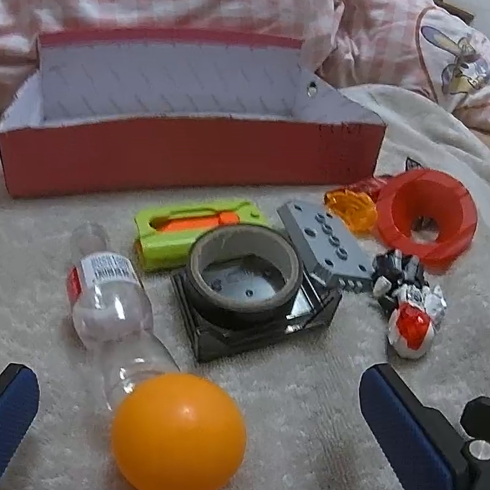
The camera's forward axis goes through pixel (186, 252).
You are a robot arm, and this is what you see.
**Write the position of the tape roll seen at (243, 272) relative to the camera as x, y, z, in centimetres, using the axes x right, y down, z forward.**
(2.0, 0.8, 17.1)

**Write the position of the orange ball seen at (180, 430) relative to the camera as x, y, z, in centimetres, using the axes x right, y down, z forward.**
(-0.4, 4.4, 9.1)

